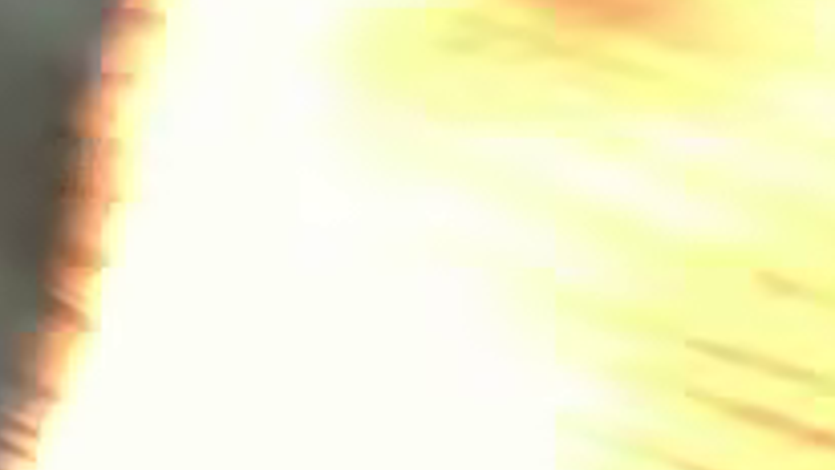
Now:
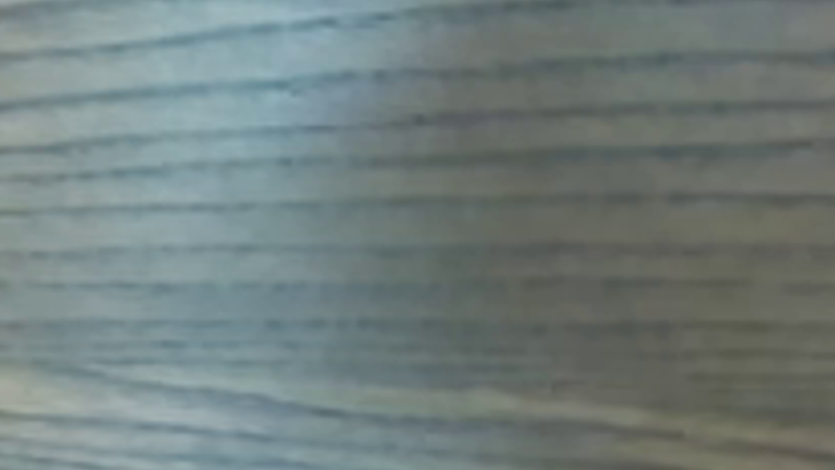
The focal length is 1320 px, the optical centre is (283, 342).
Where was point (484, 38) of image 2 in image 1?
out of view
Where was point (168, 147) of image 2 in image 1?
out of view
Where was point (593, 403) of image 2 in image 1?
out of view
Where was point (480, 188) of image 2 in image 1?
out of view
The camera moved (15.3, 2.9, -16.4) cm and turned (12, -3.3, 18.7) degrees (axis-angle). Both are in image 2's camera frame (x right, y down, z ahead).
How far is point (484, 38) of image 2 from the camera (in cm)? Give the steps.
Same point in image 1: out of view, so can't triangulate
Estimated depth ≈ 26.1 cm
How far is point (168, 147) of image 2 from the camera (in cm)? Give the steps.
Same point in image 1: out of view, so can't triangulate
Estimated depth ≈ 27.6 cm
